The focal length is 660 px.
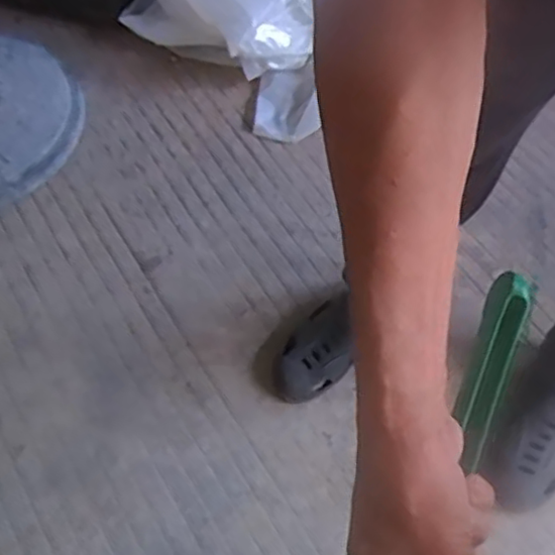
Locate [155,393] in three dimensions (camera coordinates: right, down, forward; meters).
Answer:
(-0.169, 0.163, 0.947)

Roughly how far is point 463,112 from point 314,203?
2.581 feet

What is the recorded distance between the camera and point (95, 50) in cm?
133.6

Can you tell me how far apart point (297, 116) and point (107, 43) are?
1.376ft

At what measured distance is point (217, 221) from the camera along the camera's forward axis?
3.635 feet

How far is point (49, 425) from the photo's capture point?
0.924 m

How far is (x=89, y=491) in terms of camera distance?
879 mm

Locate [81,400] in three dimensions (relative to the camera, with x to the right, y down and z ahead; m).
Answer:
(-0.267, 0.169, 0.931)

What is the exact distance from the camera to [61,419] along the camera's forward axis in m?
0.924

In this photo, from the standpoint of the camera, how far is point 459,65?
1.028ft

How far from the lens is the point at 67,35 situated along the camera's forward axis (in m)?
1.386

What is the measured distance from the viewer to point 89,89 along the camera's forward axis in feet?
4.159

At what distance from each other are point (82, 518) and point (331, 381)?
36.7 centimetres

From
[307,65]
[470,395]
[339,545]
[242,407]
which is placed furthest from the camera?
[307,65]

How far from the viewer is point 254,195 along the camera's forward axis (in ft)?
3.717

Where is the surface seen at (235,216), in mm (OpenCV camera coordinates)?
(-68, -102, 1114)

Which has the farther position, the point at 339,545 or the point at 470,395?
the point at 339,545

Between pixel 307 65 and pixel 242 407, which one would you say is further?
pixel 307 65

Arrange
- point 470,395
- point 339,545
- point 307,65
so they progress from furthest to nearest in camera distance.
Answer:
1. point 307,65
2. point 339,545
3. point 470,395

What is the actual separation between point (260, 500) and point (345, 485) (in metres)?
0.113

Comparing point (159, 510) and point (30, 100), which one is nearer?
point (159, 510)

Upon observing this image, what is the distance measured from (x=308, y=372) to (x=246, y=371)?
0.096 meters

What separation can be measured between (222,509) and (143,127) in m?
0.698
